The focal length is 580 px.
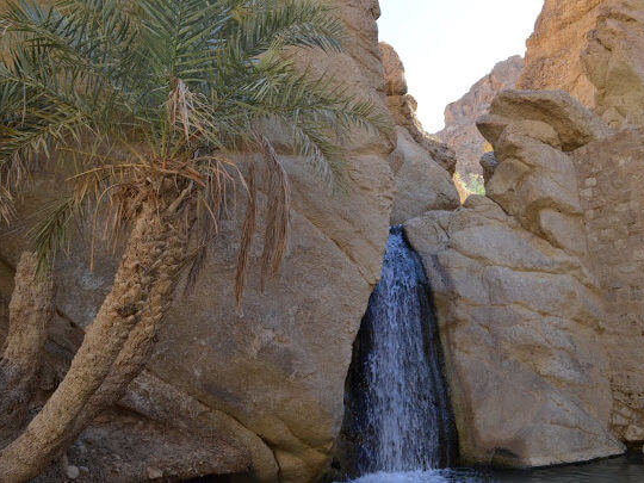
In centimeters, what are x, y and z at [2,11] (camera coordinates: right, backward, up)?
(-400, -729, 289)

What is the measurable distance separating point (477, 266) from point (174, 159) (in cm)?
661

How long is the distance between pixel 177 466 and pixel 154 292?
2547 mm

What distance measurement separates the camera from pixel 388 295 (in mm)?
10195

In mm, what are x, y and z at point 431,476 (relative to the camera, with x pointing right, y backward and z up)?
(1576, -8391, -3392)

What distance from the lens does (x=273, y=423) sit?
712 cm

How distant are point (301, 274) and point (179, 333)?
171 centimetres

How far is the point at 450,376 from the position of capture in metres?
9.55

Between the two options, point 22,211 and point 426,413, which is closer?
point 22,211

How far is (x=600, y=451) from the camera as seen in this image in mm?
8961

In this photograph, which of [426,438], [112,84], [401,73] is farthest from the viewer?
[401,73]

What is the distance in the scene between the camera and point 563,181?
10656 millimetres

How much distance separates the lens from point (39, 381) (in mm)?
6211

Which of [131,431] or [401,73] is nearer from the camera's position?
[131,431]

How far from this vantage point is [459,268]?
10.2m

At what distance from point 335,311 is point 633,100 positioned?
26.2ft

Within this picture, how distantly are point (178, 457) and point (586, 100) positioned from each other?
570 inches

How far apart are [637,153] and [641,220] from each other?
1138 mm

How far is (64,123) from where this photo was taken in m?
5.27

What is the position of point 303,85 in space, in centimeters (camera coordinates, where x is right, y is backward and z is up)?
(-19, -592, 159)

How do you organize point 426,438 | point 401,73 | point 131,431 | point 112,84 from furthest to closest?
point 401,73 → point 426,438 → point 131,431 → point 112,84

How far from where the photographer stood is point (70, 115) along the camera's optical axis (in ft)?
17.8

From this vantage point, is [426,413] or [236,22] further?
[426,413]
